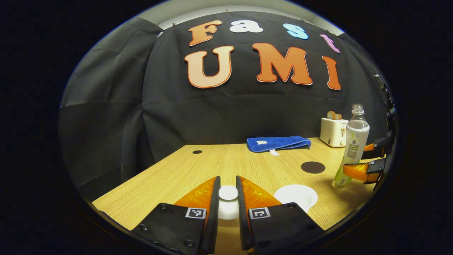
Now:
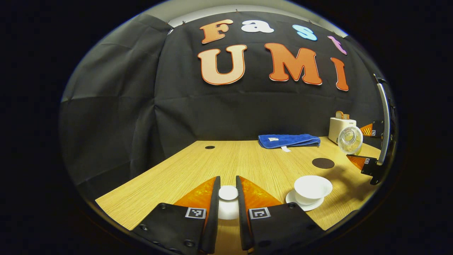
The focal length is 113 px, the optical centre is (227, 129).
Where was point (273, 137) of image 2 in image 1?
[262, 140]
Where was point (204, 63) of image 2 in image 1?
[190, 66]
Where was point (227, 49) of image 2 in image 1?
[214, 50]
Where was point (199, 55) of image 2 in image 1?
[185, 58]
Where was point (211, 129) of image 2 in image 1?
[199, 133]
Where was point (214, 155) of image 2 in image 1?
[200, 160]
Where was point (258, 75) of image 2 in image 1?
[245, 76]
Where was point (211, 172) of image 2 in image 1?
[195, 178]
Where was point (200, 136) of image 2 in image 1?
[188, 141]
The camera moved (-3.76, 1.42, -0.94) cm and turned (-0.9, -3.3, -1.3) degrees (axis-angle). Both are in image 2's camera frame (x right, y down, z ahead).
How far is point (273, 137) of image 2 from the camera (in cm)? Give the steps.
In image 1: (262, 140)
Lens distortion: small
Corrected for the turn = (262, 140) rotated by (0.9, 3.3, 1.3) degrees = (269, 139)
Disparity in x = 269 − 273 = -4 px, too small to triangulate
Depth ≈ 64.1 cm
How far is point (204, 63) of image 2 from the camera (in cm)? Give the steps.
In image 1: (190, 66)
Lens distortion: too large to triangulate
Depth ≈ 58.9 cm
